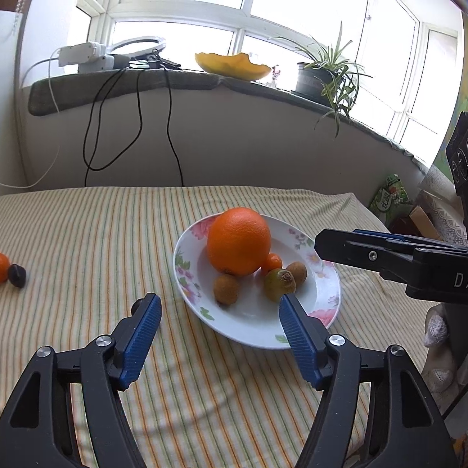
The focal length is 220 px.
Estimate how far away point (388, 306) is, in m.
0.238
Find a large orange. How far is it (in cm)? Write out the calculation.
Location: (239, 236)
Edges: (237, 275), (240, 207)
Apparent size = √((240 − 237)² + (275 − 207)²) = 68 px
Actual size ≈ 6.7 cm
Depth = focal length × actual size / apparent size = 220 × 6.7 / 68 = 21.7 cm
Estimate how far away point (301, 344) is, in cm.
7.9
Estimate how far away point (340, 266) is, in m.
0.285
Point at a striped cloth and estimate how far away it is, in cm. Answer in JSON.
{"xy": [209, 400], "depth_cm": 13.6}
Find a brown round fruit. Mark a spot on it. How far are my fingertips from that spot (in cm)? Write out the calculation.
Where the fingertips would meet: at (219, 297), depth ≈ 13.1 cm
Brown round fruit: at (225, 286), depth ≈ 19.6 cm
Ahead = object depth − fingertip depth = 19.6 − 13.1 = 6.5 cm
Right of the fingertips ≈ 0.5 cm
Down from the fingertips ≈ 0.7 cm
Straight-line distance = √(ahead² + right² + down²) = √(6.5² + 0.5² + 0.7²) = 6.6 cm
